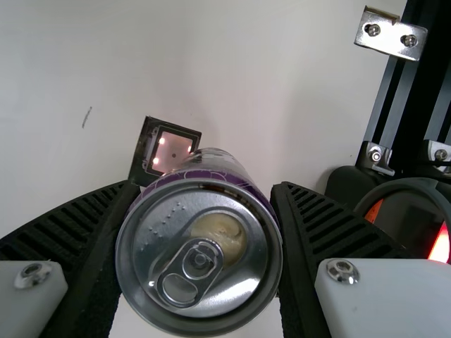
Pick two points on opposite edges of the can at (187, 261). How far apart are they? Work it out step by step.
True size ≈ 6.0 cm
Opposite edges: (130, 304), (268, 201)
Size in pixels = √((268 - 130)² + (304 - 201)²) = 172 px
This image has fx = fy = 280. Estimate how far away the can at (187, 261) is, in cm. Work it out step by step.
Depth = focal length · true size / size in pixels = 280 · 6.0 / 172 = 9.8 cm
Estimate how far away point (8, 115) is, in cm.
26.9
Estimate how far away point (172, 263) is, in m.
0.092
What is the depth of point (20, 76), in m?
0.266
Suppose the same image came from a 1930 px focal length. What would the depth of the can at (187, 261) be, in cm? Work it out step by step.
Depth = focal length · true size / size in pixels = 1930 · 6.0 / 172 = 67.3 cm
